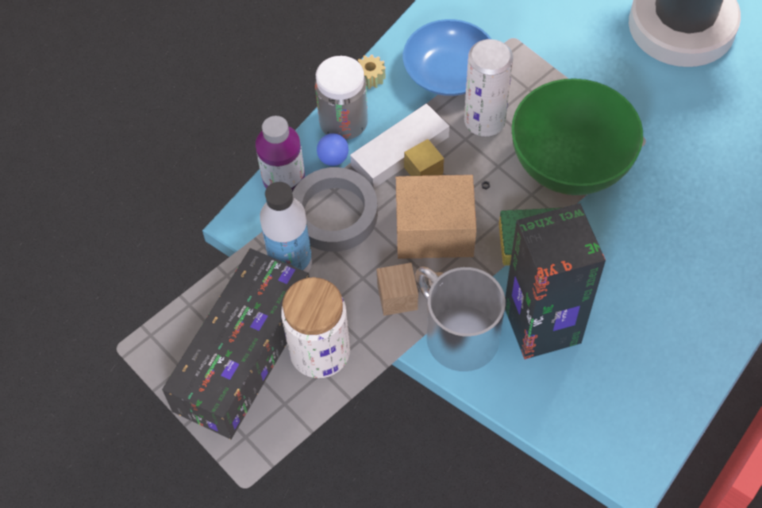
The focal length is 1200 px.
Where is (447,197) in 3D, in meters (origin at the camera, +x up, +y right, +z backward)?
(0.066, 0.077, -1.396)

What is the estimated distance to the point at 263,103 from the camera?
95.18 inches

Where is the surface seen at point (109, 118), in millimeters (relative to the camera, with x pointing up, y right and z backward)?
(272, -546, -2407)

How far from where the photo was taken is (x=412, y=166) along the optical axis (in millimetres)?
1468

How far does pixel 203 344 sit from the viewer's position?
1.310 metres

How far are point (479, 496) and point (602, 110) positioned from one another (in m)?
0.787

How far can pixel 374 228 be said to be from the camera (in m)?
1.455

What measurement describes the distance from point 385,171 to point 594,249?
350 mm

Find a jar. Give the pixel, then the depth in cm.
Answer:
(341,97), 144.0 cm

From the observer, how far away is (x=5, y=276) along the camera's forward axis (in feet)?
7.326

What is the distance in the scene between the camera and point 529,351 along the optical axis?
1348mm

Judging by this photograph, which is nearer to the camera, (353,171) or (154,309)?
(353,171)

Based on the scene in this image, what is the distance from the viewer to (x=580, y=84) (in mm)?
1479

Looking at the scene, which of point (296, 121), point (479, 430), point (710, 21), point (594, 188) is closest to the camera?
point (594, 188)

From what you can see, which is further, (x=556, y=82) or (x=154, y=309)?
(x=154, y=309)

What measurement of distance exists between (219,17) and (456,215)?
4.290 feet

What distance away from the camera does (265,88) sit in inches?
95.92

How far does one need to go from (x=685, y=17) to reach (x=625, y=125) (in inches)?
6.95
